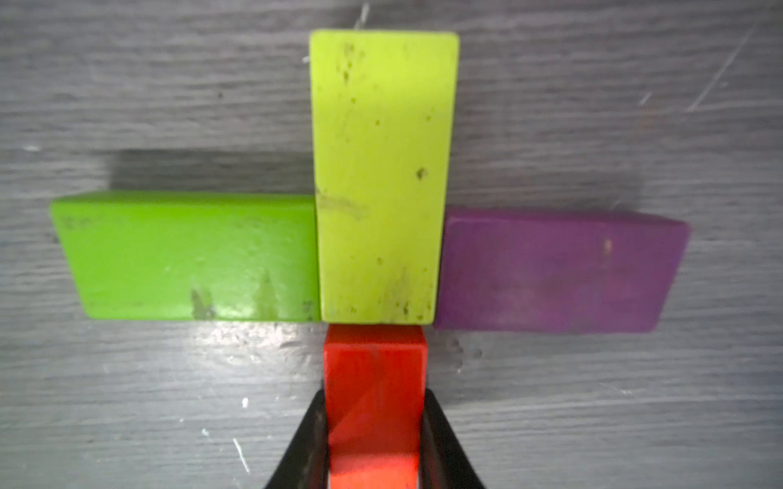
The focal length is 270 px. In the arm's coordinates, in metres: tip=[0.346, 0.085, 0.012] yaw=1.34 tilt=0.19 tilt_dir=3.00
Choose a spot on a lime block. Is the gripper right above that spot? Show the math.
Lime block: pixel (381, 177)
Where the gripper would land: (380, 402)
Offset right in the picture ≈ 0.001 m
Offset up in the picture ≈ 0.072 m
Picture right, in the arm's axes = (cos(yaw), sin(yaw)) = (cos(1.34), sin(1.34)) = (0.229, 0.973)
Picture up, in the arm's axes = (-sin(yaw), cos(yaw)) = (-0.973, 0.229)
Move = offset right × picture right + offset up × picture up = 0.001 × (0.229, 0.973) + 0.072 × (-0.973, 0.229) = (-0.070, 0.017) m
New position = tip + move = (0.346, 0.085) + (-0.070, 0.017) = (0.276, 0.102) m
Length of the move = √((-0.070)² + 0.017²) = 0.072 m
Lined up (within 0.02 m)? 0.072 ≥ 0.02, so no
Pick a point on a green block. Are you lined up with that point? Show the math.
Green block: pixel (191, 258)
Where the gripper would land: (380, 402)
Offset right in the picture ≈ -0.045 m
Offset up in the picture ≈ 0.055 m
Picture right, in the arm's axes = (cos(yaw), sin(yaw)) = (cos(1.34), sin(1.34)) = (0.229, 0.973)
Picture up, in the arm's axes = (-sin(yaw), cos(yaw)) = (-0.973, 0.229)
Move = offset right × picture right + offset up × picture up = -0.045 × (0.229, 0.973) + 0.055 × (-0.973, 0.229) = (-0.064, -0.031) m
New position = tip + move = (0.346, 0.085) + (-0.064, -0.031) = (0.282, 0.054) m
Length of the move = √((-0.064)² + (-0.031)²) = 0.071 m
Lined up (within 0.02 m)? 0.071 ≥ 0.02, so no
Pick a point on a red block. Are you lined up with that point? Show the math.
Red block: pixel (375, 368)
Where the gripper would land: (380, 402)
Offset right in the picture ≈ -0.001 m
Offset up in the picture ≈ 0.026 m
Picture right, in the arm's axes = (cos(yaw), sin(yaw)) = (cos(1.34), sin(1.34)) = (0.229, 0.973)
Picture up, in the arm's axes = (-sin(yaw), cos(yaw)) = (-0.973, 0.229)
Move = offset right × picture right + offset up × picture up = -0.001 × (0.229, 0.973) + 0.026 × (-0.973, 0.229) = (-0.026, 0.005) m
New position = tip + move = (0.346, 0.085) + (-0.026, 0.005) = (0.320, 0.090) m
Length of the move = √((-0.026)² + 0.005²) = 0.026 m
Lined up (within 0.02 m)? 0.026 ≥ 0.02, so no
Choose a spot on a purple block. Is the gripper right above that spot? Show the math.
Purple block: pixel (559, 275)
Where the gripper would land: (380, 402)
Offset right in the picture ≈ 0.043 m
Offset up in the picture ≈ 0.051 m
Picture right, in the arm's axes = (cos(yaw), sin(yaw)) = (cos(1.34), sin(1.34)) = (0.229, 0.973)
Picture up, in the arm's axes = (-sin(yaw), cos(yaw)) = (-0.973, 0.229)
Move = offset right × picture right + offset up × picture up = 0.043 × (0.229, 0.973) + 0.051 × (-0.973, 0.229) = (-0.040, 0.054) m
New position = tip + move = (0.346, 0.085) + (-0.040, 0.054) = (0.306, 0.139) m
Length of the move = √((-0.040)² + 0.054²) = 0.067 m
Lined up (within 0.02 m)? 0.067 ≥ 0.02, so no
